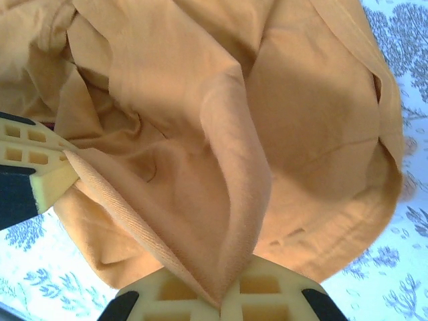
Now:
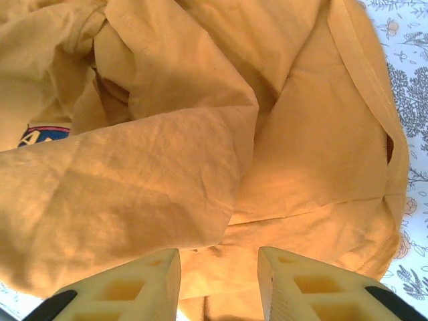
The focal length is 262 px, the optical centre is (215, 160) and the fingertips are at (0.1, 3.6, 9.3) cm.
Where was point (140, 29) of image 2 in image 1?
[109, 13]
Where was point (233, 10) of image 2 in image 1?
out of view
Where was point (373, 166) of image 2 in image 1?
[364, 108]
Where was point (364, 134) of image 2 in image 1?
[351, 79]
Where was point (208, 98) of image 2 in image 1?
[190, 72]
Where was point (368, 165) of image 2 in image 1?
[359, 108]
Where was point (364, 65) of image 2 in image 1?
[340, 11]
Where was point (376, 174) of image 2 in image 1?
[367, 116]
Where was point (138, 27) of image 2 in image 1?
[106, 10]
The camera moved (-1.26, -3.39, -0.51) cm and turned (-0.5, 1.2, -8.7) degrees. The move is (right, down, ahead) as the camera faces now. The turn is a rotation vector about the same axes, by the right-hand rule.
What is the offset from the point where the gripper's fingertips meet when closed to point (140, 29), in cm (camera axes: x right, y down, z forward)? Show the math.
In image 1: (109, 13)
Lens distortion: small
With the camera's turn undone = (109, 13) rotated by (0.5, -1.2, 8.7) degrees = (126, -6)
Shift in y = -6 - 29 = -35 px
Pixels from centre = -6 - 160 = -166 px
Depth = (focal length · move down - pixels from centre · move ahead) / shift = (262 · (-3.39) - (-166) · (-0.51)) / (-35) = (-888.18 - 84.66) / (-35) = -972.84 / (-35) = 27.8 cm
Right of the camera ≈ -8.1 cm
Down from the camera ≈ -14.0 cm
From the fingertips = (right, down, depth) - fingertips = (-8.1, -14.0, 27.8) - (0.1, 3.6, 9.3) = (-8.2, -17.6, 18.5) cm
Is that point where the fingertips would close? no
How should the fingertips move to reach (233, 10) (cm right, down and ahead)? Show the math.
In image 1: out of view, so can't triangulate
Depth ≈ 27.3 cm
Right of the camera ≈ 1.9 cm
Down from the camera ≈ -15.8 cm
From the fingertips = (right, down, depth) - fingertips = (1.9, -15.8, 27.3) - (0.1, 3.6, 9.3) = (1.8, -19.4, 18.0) cm
Is that point where the fingertips would close? no
